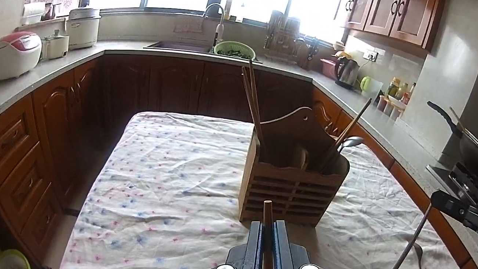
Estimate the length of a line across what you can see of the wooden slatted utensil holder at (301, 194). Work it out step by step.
True size ≈ 18.7 cm
Opposite edges: (291, 221), (299, 108)
Size in pixels = sqrt((299 - 291)^2 + (221 - 108)^2) = 113 px
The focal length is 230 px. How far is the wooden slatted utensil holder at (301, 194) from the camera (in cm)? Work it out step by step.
Distance from the camera = focal length * true size / size in pixels = 230 * 18.7 / 113 = 38.1 cm
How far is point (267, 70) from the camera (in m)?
1.366
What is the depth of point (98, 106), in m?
1.193
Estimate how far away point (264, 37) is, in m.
1.686
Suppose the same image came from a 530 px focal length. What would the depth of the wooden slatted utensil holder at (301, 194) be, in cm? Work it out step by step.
Distance from the camera = focal length * true size / size in pixels = 530 * 18.7 / 113 = 87.7 cm
